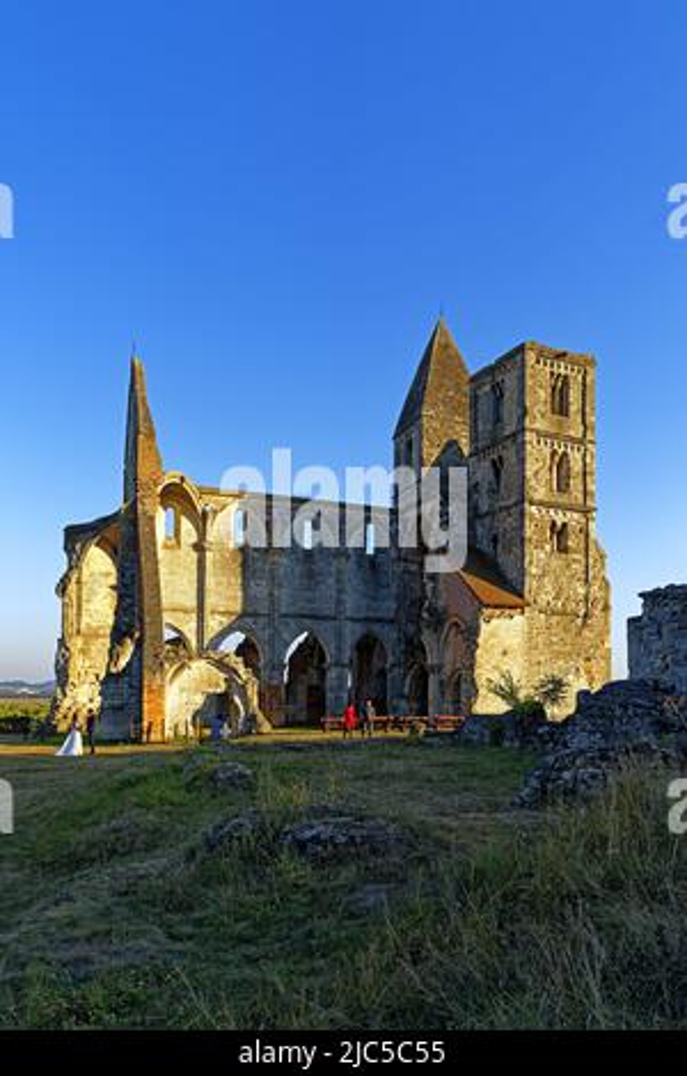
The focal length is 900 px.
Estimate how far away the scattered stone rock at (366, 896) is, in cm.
590.8
